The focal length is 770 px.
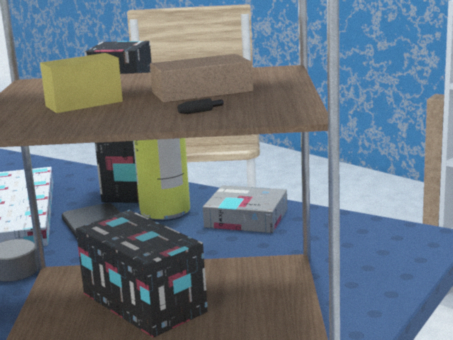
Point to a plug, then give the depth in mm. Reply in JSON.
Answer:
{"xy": [199, 105], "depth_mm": 622}

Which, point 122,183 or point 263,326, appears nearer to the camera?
point 263,326

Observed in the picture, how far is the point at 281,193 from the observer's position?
97.4 centimetres

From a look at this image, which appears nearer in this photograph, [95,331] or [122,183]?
[95,331]

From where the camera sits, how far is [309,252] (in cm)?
85.4

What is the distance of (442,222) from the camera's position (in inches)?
88.00

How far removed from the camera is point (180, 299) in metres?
0.719

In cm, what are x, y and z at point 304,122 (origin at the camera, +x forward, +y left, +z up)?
(58.4, -5.9, 3.6)

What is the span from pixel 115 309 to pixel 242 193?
0.286 m

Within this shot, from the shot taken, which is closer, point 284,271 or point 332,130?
point 332,130

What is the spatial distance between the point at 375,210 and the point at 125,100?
2.461 metres

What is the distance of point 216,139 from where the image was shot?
2.471 metres

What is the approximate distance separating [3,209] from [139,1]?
3.570 metres

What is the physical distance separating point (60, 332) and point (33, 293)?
0.092 meters

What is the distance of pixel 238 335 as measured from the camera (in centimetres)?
70.5

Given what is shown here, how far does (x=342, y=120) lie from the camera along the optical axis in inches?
139.41

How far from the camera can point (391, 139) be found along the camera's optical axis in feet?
11.042

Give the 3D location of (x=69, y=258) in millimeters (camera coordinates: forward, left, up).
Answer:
(893, 183, -103)
